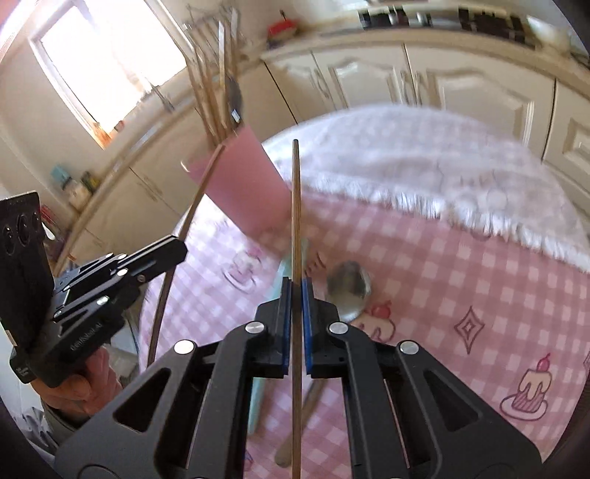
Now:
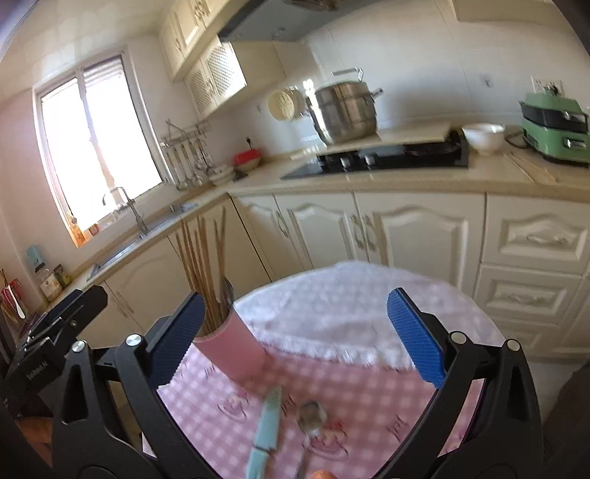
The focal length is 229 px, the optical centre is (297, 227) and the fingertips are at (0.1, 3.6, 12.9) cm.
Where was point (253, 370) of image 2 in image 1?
[273, 219]
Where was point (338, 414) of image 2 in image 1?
[387, 291]
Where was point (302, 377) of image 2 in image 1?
[338, 226]
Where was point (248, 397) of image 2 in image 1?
[262, 256]
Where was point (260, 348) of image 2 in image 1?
[284, 188]
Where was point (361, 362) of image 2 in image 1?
[422, 210]
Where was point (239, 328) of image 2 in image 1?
[256, 151]
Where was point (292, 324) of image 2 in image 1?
[328, 158]
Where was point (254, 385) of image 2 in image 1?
[271, 239]
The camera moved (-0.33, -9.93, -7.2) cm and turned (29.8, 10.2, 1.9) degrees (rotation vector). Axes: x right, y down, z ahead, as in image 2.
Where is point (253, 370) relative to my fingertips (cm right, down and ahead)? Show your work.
Same point in image 1: (273, 219)
Lens distortion: too large to triangulate
Depth ≈ 28.7 cm
Right of the camera ≈ -6.5 cm
Down from the camera ≈ 21.5 cm
From the fingertips = (right, down, depth) − fingertips = (-6.5, 21.5, 28.7) − (0.1, 3.6, 12.9) = (-6.6, 17.9, 15.8) cm
Would closing now pinch that exact spot? no
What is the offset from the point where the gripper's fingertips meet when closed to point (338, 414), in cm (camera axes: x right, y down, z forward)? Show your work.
Same point in image 1: (387, 291)
Lens distortion: too large to triangulate
Depth ≈ 19.9 cm
Right of the camera ≈ 4.9 cm
Down from the camera ≈ 22.4 cm
From the fingertips = (right, down, depth) − fingertips = (4.9, 22.4, 19.9) − (0.1, 3.6, 12.9) = (4.8, 18.8, 7.0) cm
Would closing now pinch that exact spot? no
